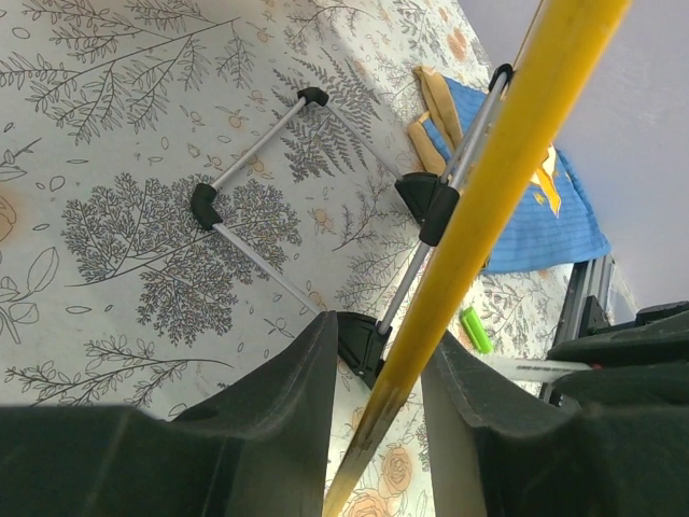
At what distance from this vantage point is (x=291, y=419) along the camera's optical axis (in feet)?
0.250

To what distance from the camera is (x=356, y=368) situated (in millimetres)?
278

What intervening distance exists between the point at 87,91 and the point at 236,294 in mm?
121

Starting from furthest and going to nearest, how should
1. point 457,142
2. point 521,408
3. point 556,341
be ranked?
point 556,341
point 457,142
point 521,408

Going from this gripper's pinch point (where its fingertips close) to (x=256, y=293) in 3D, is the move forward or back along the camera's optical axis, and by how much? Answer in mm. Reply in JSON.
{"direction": "forward", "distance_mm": 111}

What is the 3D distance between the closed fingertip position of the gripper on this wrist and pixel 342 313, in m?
0.144

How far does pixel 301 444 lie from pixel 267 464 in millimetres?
25

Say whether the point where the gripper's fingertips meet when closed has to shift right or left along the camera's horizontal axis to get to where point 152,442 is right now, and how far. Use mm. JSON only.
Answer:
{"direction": "left", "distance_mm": 27}

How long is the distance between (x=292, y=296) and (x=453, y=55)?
45.7cm

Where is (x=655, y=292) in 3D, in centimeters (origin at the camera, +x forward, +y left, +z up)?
(79.2, -56.9, -6.2)

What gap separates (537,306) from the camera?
1.671 feet

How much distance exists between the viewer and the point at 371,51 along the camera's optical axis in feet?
1.458

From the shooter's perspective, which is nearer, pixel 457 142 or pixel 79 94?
pixel 79 94

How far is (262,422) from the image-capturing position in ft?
0.215

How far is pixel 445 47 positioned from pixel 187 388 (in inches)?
20.71

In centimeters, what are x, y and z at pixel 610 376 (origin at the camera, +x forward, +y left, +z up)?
(18.6, -11.3, -5.0)

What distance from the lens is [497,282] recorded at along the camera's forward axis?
0.461 meters

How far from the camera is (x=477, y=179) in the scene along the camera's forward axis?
7.2 cm

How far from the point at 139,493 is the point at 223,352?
204 mm

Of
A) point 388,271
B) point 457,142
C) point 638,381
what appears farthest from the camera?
point 457,142

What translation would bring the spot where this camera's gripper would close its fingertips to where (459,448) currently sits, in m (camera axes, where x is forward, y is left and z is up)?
(-0.075, -0.007, -0.011)

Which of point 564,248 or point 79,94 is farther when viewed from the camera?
point 564,248

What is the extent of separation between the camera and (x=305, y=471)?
9.0cm

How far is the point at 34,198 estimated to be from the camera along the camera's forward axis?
0.662 ft

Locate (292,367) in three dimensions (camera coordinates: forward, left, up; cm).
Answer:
(9.8, 1.1, -2.3)

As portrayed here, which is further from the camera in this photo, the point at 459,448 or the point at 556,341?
the point at 556,341

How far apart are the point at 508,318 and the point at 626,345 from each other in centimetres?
26.3
